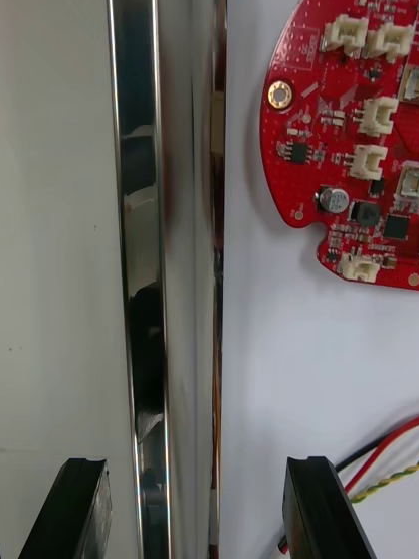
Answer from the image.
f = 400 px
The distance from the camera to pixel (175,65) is 4 inches.
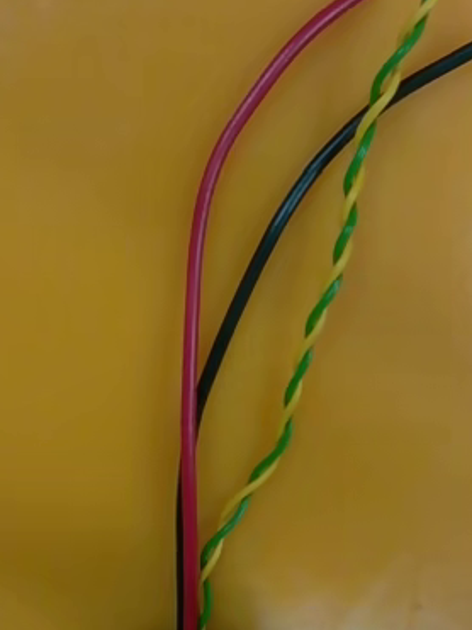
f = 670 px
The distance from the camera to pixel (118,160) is 3 inches.
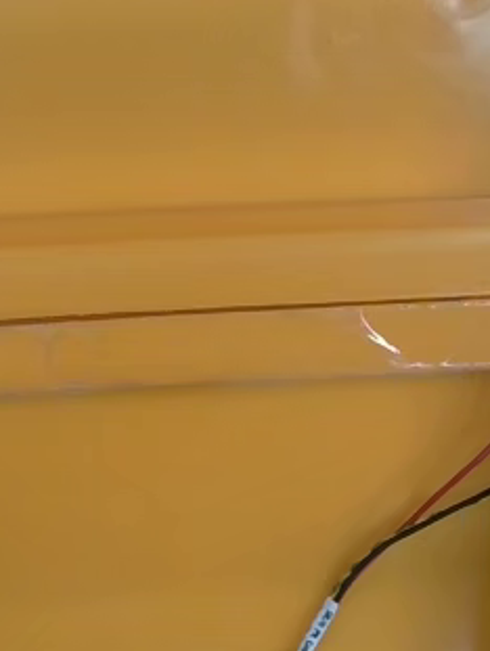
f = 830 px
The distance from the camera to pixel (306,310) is 7 inches.
